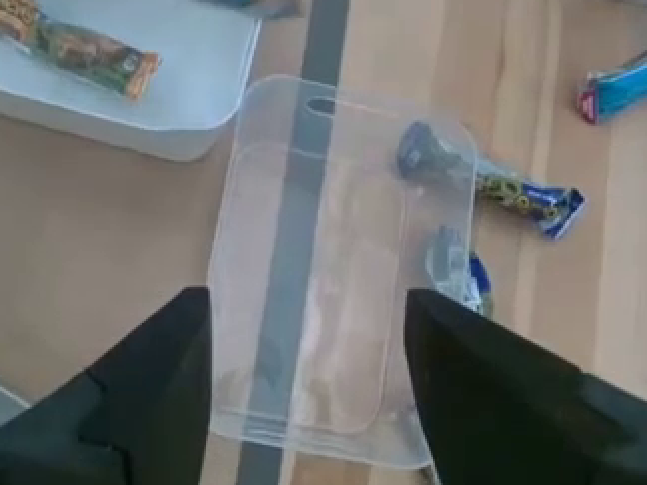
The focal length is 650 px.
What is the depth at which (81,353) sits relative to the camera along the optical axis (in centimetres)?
38.3

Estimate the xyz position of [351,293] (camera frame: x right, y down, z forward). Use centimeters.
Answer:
(1.7, 3.3, 43.7)

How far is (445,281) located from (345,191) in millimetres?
88

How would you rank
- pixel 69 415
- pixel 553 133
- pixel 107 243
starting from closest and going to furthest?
pixel 69 415 < pixel 107 243 < pixel 553 133

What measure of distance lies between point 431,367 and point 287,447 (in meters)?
0.329

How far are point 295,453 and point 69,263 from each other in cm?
18.3

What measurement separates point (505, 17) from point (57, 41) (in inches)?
13.15

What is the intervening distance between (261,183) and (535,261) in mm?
199

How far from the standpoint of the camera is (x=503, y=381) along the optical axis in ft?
0.253

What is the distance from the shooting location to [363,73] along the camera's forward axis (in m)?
0.474

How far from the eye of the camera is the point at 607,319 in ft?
1.584

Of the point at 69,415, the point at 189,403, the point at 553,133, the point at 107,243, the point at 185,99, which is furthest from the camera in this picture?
the point at 553,133

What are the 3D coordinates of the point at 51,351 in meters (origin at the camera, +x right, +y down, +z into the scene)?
(-0.164, 0.066, 0.378)

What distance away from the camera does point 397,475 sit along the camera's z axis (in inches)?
16.57

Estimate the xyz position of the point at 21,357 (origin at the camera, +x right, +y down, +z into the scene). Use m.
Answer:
(-0.181, 0.069, 0.373)

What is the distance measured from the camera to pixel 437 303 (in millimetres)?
101

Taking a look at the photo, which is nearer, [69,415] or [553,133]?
[69,415]

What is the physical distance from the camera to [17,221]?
1.271 feet

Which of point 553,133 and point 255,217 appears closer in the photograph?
point 255,217

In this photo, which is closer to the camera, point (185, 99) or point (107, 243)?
point (107, 243)

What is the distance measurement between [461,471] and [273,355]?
0.333m

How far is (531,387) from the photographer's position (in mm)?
74

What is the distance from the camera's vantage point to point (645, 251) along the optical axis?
50.2 centimetres
